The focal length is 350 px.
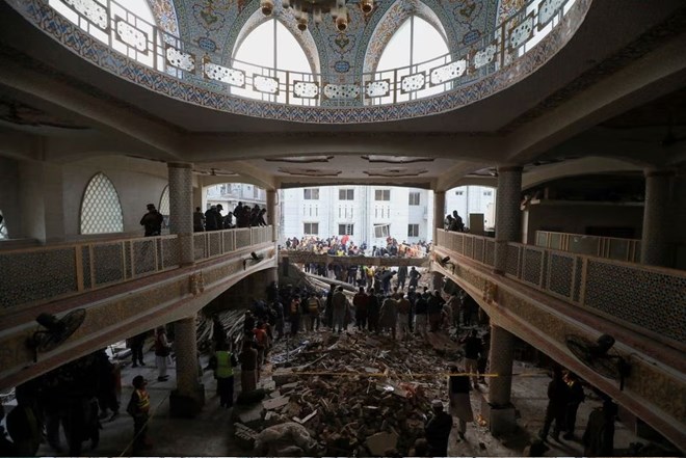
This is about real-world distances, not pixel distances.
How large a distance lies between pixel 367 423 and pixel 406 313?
16.8 ft

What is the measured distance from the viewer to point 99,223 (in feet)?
37.1

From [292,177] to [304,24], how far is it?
11.7 meters

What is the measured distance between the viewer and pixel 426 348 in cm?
1108

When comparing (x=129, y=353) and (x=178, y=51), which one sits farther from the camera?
(x=129, y=353)

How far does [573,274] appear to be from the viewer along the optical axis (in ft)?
15.9

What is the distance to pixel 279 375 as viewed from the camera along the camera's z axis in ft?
28.8

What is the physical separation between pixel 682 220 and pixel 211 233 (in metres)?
13.9

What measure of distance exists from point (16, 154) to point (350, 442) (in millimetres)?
10300

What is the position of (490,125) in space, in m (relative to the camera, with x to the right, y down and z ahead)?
(3.14, -2.22, 7.54)

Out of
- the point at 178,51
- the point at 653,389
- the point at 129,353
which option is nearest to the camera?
the point at 653,389

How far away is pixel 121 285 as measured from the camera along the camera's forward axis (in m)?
5.92

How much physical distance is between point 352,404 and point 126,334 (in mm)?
4544

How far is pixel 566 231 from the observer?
1482cm

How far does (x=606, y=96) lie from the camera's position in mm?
4613

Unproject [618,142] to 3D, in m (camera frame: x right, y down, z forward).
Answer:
(6.38, -1.99, 8.16)

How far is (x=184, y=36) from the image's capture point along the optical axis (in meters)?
7.61

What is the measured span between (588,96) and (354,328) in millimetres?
9771

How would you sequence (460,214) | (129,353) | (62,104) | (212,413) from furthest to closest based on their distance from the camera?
(460,214), (129,353), (212,413), (62,104)

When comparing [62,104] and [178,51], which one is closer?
[62,104]

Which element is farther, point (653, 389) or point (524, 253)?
point (524, 253)

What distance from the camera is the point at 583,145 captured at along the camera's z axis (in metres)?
8.05

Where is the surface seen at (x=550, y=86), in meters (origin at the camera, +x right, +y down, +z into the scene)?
(3.05, -2.10, 5.20)
